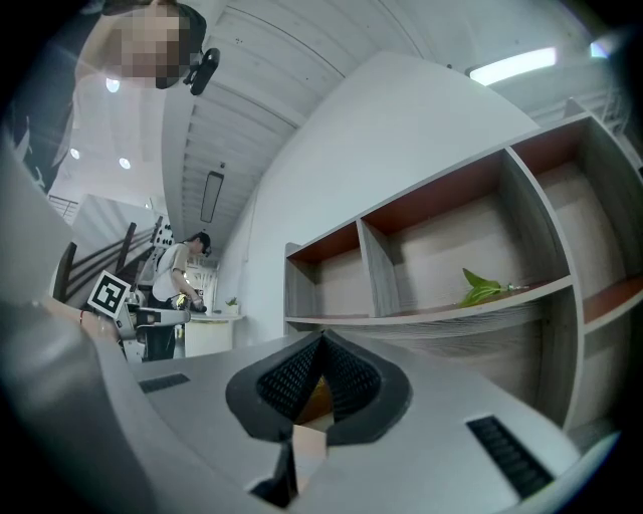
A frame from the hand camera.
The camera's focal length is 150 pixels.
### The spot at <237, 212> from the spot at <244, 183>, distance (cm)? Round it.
It's about 78 cm.

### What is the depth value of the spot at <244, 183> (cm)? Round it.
I'd say 200 cm.

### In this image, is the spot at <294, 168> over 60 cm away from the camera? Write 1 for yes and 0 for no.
1

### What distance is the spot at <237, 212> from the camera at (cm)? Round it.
The depth is 259 cm.

